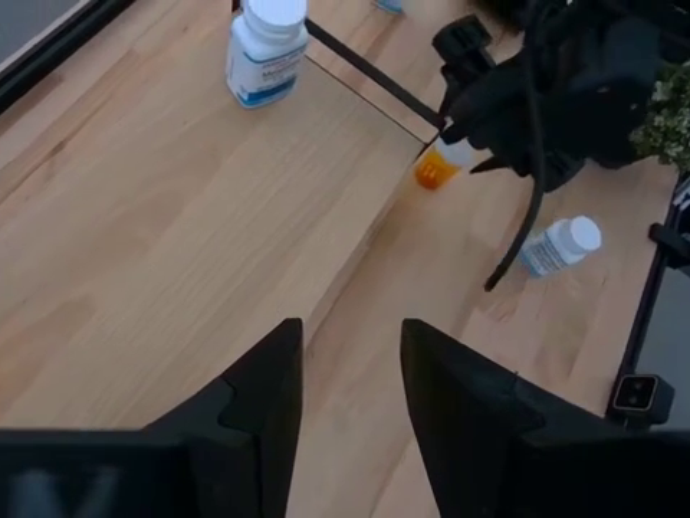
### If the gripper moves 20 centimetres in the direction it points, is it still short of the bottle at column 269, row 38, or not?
yes

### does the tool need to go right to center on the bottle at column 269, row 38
no

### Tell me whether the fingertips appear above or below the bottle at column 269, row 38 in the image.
below

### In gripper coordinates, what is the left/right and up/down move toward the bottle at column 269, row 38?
4.1 centimetres left and 9.0 centimetres up

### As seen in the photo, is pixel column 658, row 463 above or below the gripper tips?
below

